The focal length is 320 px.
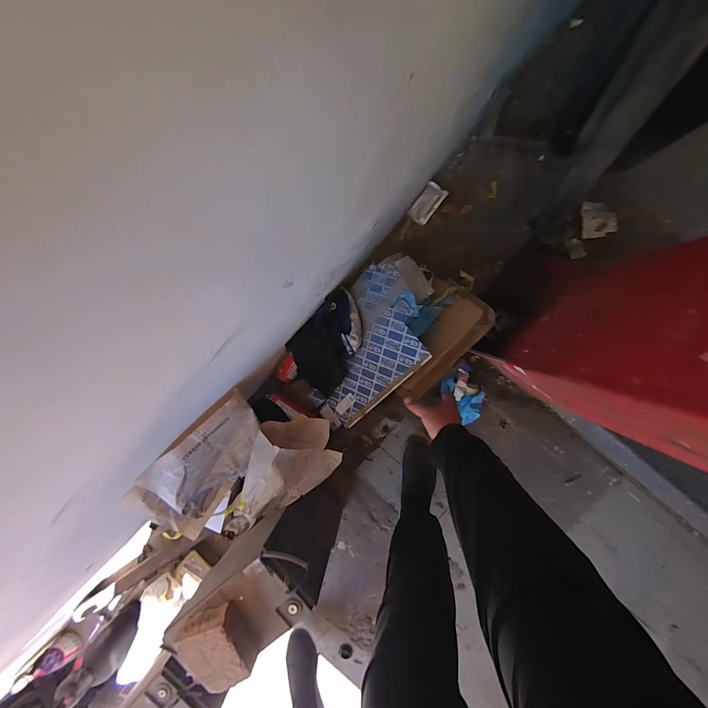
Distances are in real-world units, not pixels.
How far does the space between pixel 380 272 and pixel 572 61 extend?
85.0 cm

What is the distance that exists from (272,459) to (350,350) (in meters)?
0.35

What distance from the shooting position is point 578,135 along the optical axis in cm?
62.6

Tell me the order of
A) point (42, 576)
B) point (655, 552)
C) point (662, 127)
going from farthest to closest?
point (655, 552)
point (662, 127)
point (42, 576)

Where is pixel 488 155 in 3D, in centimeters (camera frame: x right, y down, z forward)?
(38.9, -57.5, 93.9)

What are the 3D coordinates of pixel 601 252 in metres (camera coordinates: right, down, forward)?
(0.700, -0.286, 0.918)

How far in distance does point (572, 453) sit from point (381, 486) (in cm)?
59.0

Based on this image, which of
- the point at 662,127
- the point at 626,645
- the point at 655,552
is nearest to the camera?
the point at 626,645

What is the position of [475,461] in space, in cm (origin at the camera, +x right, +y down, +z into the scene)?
(17.7, 15.8, 47.5)

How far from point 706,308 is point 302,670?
1.30 metres

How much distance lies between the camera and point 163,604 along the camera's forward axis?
1095mm

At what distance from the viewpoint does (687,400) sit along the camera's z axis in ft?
1.04

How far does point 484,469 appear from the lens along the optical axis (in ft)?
1.50

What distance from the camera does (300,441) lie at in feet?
3.12

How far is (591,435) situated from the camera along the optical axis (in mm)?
1009

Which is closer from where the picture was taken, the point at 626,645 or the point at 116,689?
the point at 626,645

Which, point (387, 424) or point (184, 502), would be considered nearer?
point (184, 502)

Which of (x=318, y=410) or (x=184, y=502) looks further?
(x=318, y=410)

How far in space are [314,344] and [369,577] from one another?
0.80 meters

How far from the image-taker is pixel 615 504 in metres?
0.99

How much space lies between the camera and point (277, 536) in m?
0.85

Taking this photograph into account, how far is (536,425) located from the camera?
3.255 ft

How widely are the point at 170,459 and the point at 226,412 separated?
6.11 inches
